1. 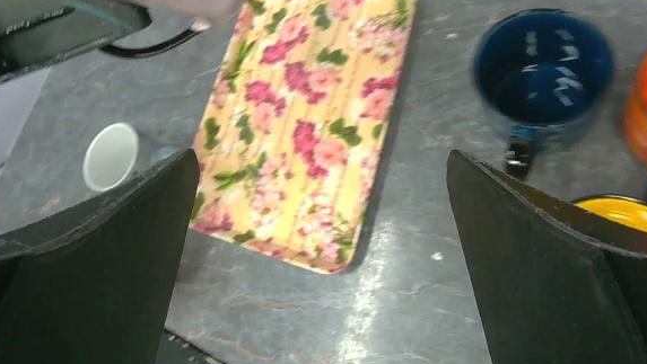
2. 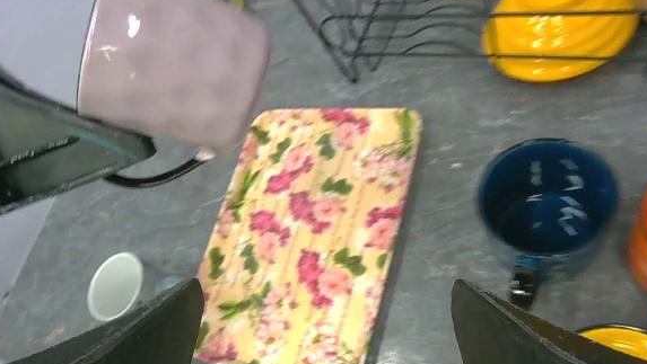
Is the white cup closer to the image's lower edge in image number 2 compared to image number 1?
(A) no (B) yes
(B)
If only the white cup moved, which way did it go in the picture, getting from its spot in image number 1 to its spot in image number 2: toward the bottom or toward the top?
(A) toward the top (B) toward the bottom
(B)
